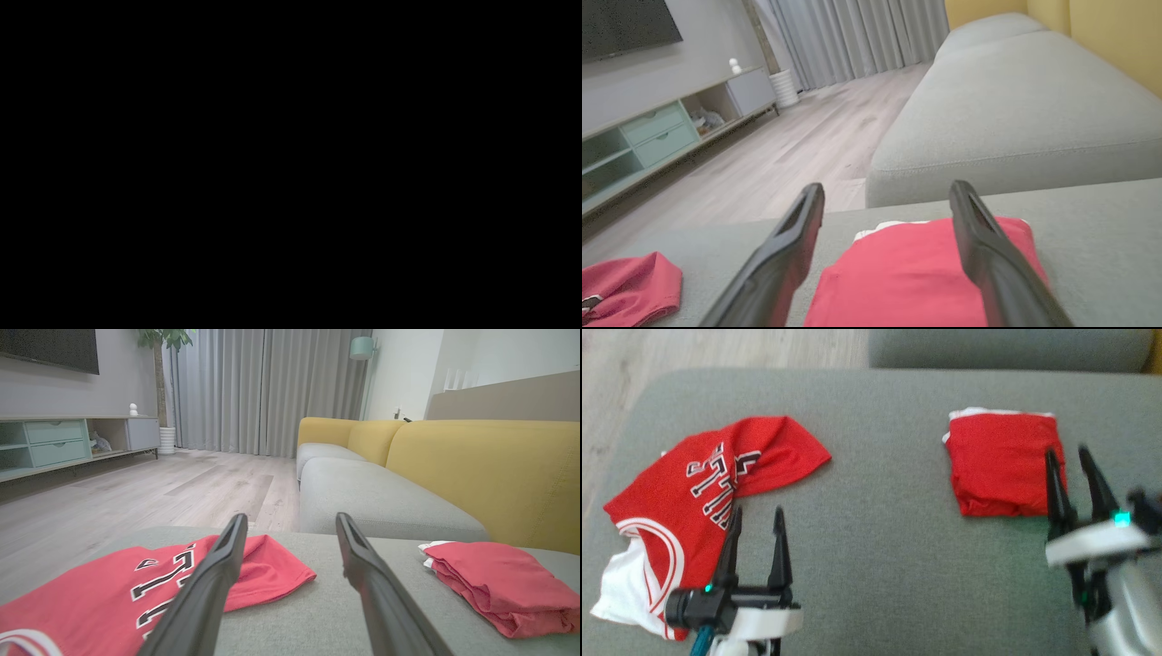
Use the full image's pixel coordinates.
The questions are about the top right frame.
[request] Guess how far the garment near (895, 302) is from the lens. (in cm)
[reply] About 19.7 cm.
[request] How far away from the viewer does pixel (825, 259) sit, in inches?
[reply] About 13.2 in.
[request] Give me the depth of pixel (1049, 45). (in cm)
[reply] About 99.6 cm.
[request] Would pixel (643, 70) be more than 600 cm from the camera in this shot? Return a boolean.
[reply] False
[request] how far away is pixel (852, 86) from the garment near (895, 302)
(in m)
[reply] About 3.377 m.
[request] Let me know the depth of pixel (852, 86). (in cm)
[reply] About 343.9 cm.
